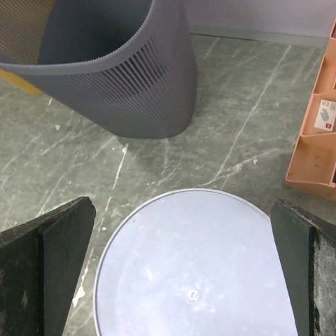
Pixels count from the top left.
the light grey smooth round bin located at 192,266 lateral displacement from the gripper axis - right 0.5 cm
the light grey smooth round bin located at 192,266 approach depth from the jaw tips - 2.7 cm
